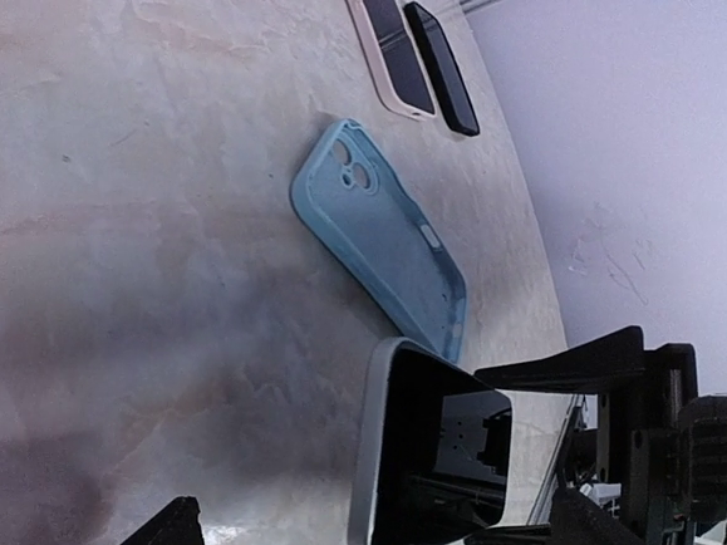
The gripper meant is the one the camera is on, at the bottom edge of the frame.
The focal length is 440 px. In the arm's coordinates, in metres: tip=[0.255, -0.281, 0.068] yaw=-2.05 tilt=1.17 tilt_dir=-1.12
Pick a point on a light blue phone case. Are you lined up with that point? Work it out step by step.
Light blue phone case: pixel (382, 231)
Where the gripper would land, going straight down: (218, 503)
Offset right in the picture ≈ 0.088 m
Offset up in the picture ≈ 0.137 m
Picture right, in the arm's axes = (cos(yaw), sin(yaw)) = (cos(-2.05), sin(-2.05)) = (-0.461, -0.887)
Picture up, in the arm's axes = (-sin(yaw), cos(yaw)) = (0.887, -0.461)
Move = offset right × picture right + offset up × picture up = 0.088 × (-0.461, -0.887) + 0.137 × (0.887, -0.461) = (0.081, -0.141) m
Target = tip + move = (0.255, -0.281) + (0.081, -0.141) = (0.336, -0.422) m
Distance to move = √(0.081² + (-0.141)²) = 0.163 m
Lined up (within 0.02 m)? 0.163 ≥ 0.02, so no
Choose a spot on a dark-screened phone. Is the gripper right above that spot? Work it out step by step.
Dark-screened phone: pixel (438, 458)
Where the gripper would land, going straight down: (218, 503)
Offset right in the picture ≈ 0.051 m
Offset up in the picture ≈ 0.015 m
Picture right, in the arm's axes = (cos(yaw), sin(yaw)) = (cos(-2.05), sin(-2.05)) = (-0.461, -0.887)
Picture up, in the arm's axes = (-sin(yaw), cos(yaw)) = (0.887, -0.461)
Move = offset right × picture right + offset up × picture up = 0.051 × (-0.461, -0.887) + 0.015 × (0.887, -0.461) = (-0.010, -0.052) m
Target = tip + move = (0.255, -0.281) + (-0.010, -0.052) = (0.245, -0.333) m
Distance to move = √((-0.010)² + (-0.052)²) = 0.053 m
Lined up (within 0.02 m)? 0.053 ≥ 0.02, so no
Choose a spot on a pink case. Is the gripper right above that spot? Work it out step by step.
Pink case: pixel (393, 57)
Where the gripper would land, going straight down: (218, 503)
Offset right in the picture ≈ 0.093 m
Offset up in the picture ≈ 0.289 m
Picture right, in the arm's axes = (cos(yaw), sin(yaw)) = (cos(-2.05), sin(-2.05)) = (-0.461, -0.887)
Picture up, in the arm's axes = (-sin(yaw), cos(yaw)) = (0.887, -0.461)
Move = offset right × picture right + offset up × picture up = 0.093 × (-0.461, -0.887) + 0.289 × (0.887, -0.461) = (0.213, -0.216) m
Target = tip + move = (0.255, -0.281) + (0.213, -0.216) = (0.468, -0.497) m
Distance to move = √(0.213² + (-0.216)²) = 0.303 m
Lined up (within 0.02 m)? 0.303 ≥ 0.02, so no
